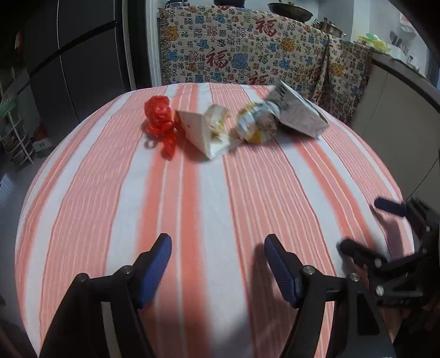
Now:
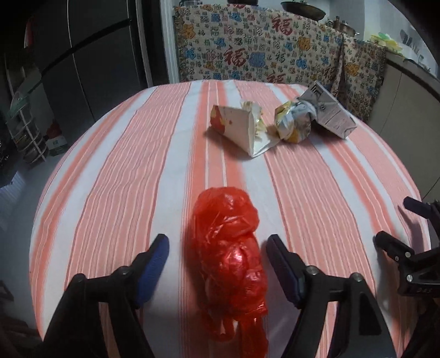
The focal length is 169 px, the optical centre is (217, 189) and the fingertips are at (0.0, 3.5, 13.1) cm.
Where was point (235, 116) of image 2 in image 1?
[192, 120]
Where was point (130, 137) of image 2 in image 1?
[103, 141]
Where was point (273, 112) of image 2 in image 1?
[236, 114]
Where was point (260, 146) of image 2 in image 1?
[218, 148]
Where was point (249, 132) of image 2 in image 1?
[205, 135]
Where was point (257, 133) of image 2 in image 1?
[219, 136]
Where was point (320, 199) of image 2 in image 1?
[277, 199]
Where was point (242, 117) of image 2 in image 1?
[197, 120]
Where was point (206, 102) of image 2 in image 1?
[177, 106]
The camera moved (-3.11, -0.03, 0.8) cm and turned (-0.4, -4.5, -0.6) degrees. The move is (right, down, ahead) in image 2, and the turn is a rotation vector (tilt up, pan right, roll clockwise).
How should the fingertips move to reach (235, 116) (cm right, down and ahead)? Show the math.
Same point in image 1: (192, 120)
Lens distortion: too large to triangulate
Estimated depth ≈ 16.1 cm
Right of the camera ≈ 1.8 cm
Down from the camera ≈ -7.5 cm
From the fingertips = (right, down, depth) − fingertips = (1.8, -7.5, 16.1) − (0.0, 3.5, 13.1) = (1.8, -11.0, 3.0) cm
Would closing now pinch that exact spot? no
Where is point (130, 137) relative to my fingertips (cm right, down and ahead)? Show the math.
Same point in image 1: (103, 141)
Lens distortion: too large to triangulate
Estimated depth ≈ 21.5 cm
Right of the camera ≈ -12.7 cm
Down from the camera ≈ -7.6 cm
From the fingertips = (right, down, depth) − fingertips = (-12.7, -7.6, 21.5) − (0.0, 3.5, 13.1) = (-12.7, -11.1, 8.4) cm
Would closing now pinch that exact spot? no
